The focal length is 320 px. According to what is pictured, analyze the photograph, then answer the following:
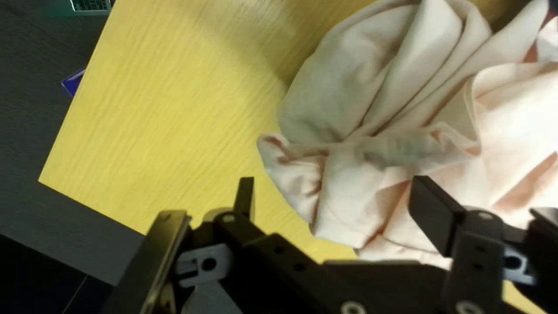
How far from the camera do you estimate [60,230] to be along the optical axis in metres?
1.527

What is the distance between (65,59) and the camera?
1106 millimetres

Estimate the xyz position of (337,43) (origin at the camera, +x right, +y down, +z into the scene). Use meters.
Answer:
(0.038, -0.074, 0.208)

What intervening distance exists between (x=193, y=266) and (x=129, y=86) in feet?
0.755

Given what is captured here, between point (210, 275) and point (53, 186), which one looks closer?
point (210, 275)

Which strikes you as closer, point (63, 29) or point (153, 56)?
point (153, 56)

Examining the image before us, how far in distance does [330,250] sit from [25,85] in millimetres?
1292

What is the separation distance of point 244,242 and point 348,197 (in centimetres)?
8.5

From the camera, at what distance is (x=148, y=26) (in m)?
0.262

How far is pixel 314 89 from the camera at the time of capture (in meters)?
0.220

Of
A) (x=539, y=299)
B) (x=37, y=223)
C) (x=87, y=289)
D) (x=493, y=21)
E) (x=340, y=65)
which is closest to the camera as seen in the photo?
(x=539, y=299)

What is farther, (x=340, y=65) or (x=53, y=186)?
(x=53, y=186)

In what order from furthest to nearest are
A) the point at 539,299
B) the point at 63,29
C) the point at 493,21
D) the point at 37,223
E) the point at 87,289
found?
the point at 87,289
the point at 37,223
the point at 63,29
the point at 493,21
the point at 539,299

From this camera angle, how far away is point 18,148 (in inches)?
50.74

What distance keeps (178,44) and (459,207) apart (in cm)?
23.9

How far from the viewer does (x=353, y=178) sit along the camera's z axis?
16.5 centimetres

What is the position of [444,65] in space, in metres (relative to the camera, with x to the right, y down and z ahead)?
(0.098, -0.054, 0.188)

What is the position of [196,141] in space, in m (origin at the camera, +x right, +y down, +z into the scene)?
(-0.081, -0.017, 0.316)

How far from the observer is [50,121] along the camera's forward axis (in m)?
1.228

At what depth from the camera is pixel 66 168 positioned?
1.131 ft

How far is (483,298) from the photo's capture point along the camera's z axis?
7.2cm

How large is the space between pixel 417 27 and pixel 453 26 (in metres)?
0.022

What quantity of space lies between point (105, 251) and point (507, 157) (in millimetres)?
1805
